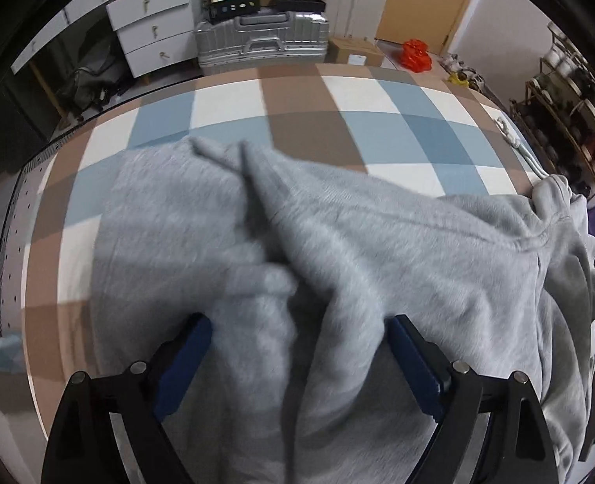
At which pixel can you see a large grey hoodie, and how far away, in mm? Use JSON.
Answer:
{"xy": [377, 260], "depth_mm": 107}

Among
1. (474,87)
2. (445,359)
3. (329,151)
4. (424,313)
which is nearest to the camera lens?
(445,359)

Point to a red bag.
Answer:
(417, 57)

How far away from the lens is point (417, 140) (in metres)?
0.168

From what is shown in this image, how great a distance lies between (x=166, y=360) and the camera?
6.8 cm

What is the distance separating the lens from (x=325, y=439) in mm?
78

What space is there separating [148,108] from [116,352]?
0.201 meters

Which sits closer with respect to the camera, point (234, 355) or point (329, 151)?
point (234, 355)

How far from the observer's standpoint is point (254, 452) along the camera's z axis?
0.075 meters

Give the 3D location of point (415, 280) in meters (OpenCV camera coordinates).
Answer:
(0.057, 0.018, 0.106)

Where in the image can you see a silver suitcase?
(260, 37)

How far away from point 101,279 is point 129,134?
0.132 meters

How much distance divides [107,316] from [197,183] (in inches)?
3.31

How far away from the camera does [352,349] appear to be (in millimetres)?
86

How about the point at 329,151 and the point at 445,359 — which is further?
the point at 329,151

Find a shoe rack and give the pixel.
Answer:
(573, 104)

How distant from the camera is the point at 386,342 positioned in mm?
98

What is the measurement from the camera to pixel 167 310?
0.096 metres

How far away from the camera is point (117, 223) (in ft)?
0.352

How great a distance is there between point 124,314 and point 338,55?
101.3 centimetres

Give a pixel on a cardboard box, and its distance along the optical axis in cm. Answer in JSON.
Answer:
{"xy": [354, 53], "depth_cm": 71.4}

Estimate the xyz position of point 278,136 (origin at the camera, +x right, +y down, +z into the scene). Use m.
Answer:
(-0.013, -0.073, 0.157)
